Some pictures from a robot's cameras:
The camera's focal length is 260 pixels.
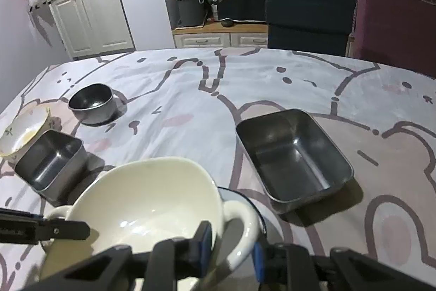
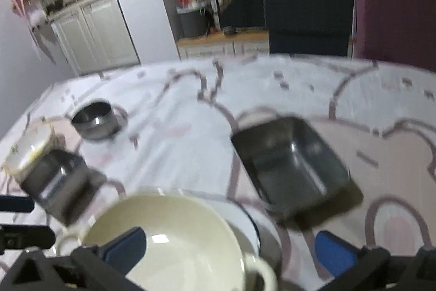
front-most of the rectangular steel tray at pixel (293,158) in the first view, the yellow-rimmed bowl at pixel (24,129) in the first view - The rectangular steel tray.
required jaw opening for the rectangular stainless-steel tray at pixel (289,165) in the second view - 10.6 centimeters.
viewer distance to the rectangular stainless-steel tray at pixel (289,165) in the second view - 34.3 centimeters.
